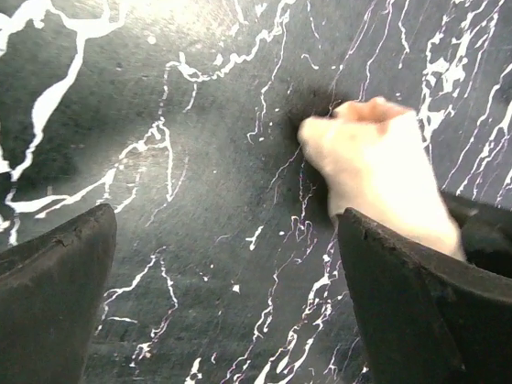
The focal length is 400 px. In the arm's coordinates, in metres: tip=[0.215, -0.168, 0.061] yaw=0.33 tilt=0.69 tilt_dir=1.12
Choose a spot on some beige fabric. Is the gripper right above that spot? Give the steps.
Beige fabric: pixel (361, 146)
Going straight down, the gripper lands at: (175, 170)
Offset right in the image ≈ 0.075 m
Offset up in the image ≈ 0.012 m
Image right, in the arm's axes = (cos(yaw), sin(yaw)) = (cos(0.33), sin(0.33)) = (0.946, 0.324)
Image up, in the arm's axes = (-sin(yaw), cos(yaw)) = (-0.324, 0.946)
Move = offset right × image right + offset up × image up = 0.075 × (0.946, 0.324) + 0.012 × (-0.324, 0.946) = (0.067, 0.036) m
New position = tip + move = (0.215, -0.168) + (0.067, 0.036) = (0.282, -0.132) m
Length of the move = √(0.067² + 0.036²) = 0.076 m
Lined up (within 0.02 m)? 0.076 ≥ 0.02, so no
